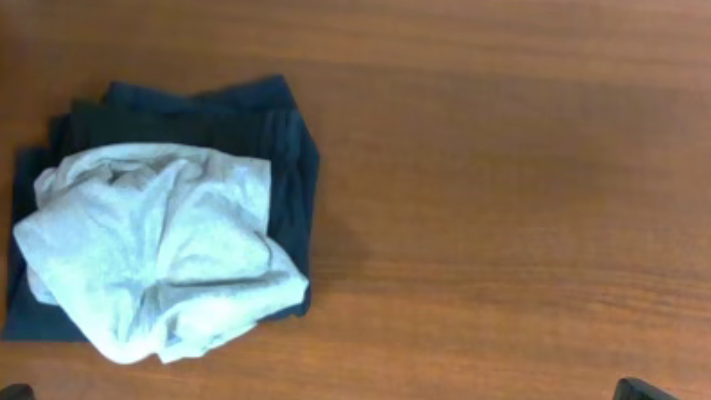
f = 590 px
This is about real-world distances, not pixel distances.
distance from the point at (88, 165) to the point at (474, 257) is roughly 366 millimeters
The distance between the lens and the point at (474, 257) is 577 millimeters.
Along the camera's viewing axis, the point at (72, 262) is 459 millimeters out.
Along the camera's viewing axis, the point at (88, 165) is 490 millimeters out.
The range from the camera to the point at (460, 311) is 552 millimeters.
